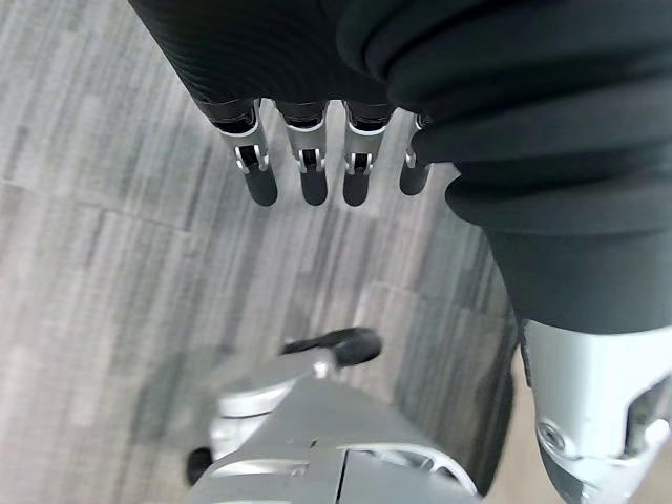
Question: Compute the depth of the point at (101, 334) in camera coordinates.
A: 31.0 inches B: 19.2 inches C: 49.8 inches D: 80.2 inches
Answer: B

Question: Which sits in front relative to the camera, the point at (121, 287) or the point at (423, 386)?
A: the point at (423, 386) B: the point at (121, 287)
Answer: B

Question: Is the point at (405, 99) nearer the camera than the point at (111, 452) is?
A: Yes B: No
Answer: A

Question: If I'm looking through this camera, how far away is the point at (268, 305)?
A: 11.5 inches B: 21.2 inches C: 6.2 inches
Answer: B

